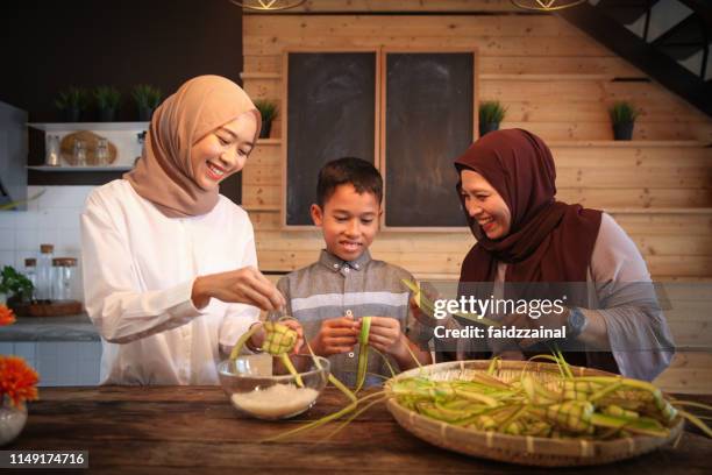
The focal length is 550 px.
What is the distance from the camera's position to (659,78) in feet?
12.3

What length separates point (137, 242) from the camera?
5.64ft

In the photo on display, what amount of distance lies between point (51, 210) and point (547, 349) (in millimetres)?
3577

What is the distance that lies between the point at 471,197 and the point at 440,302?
19.4 inches

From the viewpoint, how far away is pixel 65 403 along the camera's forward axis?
4.02ft

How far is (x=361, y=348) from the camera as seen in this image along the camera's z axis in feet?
4.61

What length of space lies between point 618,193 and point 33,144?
4125 millimetres

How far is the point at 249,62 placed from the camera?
3881 mm

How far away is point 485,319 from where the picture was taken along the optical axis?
142 cm

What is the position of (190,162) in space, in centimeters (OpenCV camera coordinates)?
(-53, -24, 175)

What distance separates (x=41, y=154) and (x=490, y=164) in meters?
3.42

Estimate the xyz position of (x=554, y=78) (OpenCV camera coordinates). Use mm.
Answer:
(1373, -1099, 3781)

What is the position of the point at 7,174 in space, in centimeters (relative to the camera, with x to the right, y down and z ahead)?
(-233, -42, 365)

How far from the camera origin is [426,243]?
384cm

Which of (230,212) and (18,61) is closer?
(230,212)

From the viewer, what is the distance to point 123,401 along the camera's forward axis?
1.24 metres

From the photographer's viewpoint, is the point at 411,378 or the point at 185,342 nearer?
the point at 411,378

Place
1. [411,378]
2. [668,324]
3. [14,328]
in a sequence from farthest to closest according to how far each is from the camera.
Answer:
[14,328] > [668,324] > [411,378]

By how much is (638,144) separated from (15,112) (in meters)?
4.25

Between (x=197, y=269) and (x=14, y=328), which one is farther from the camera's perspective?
(x=14, y=328)

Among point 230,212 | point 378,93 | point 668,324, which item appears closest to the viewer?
point 668,324

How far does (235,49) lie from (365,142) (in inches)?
45.8

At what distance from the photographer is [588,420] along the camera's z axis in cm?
86
